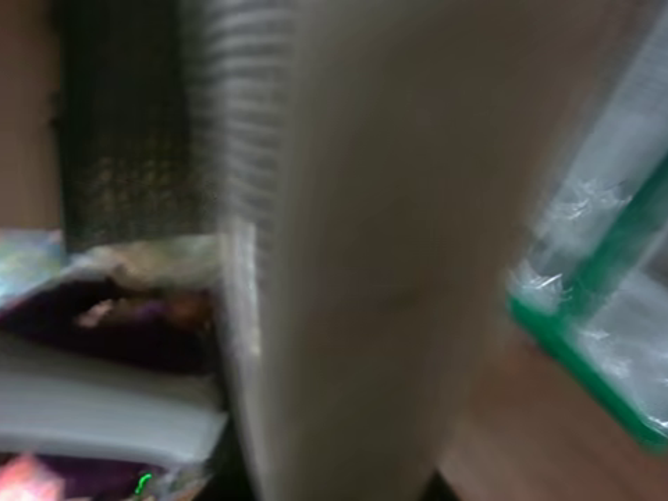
Operator: Quick one: the surface at column 188, row 203 or the surface at column 156, row 96, which is farther out from the camera?
Robot: The surface at column 188, row 203
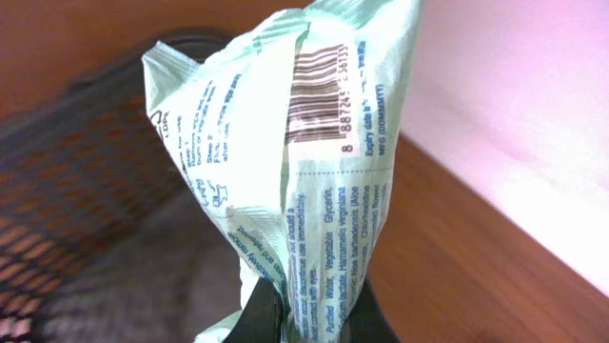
Operator: Quick one: the surface at column 525, row 230 or the surface at column 559, row 174, which is farther out from the camera?
Robot: The surface at column 525, row 230
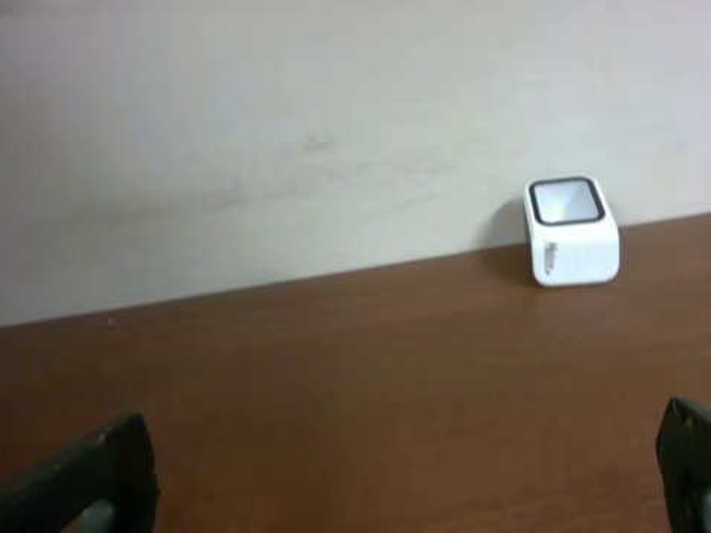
Operator: Quick one: the surface at column 394, row 366 or the surface at column 316, row 144, which is farther out from the camera?
Robot: The surface at column 316, row 144
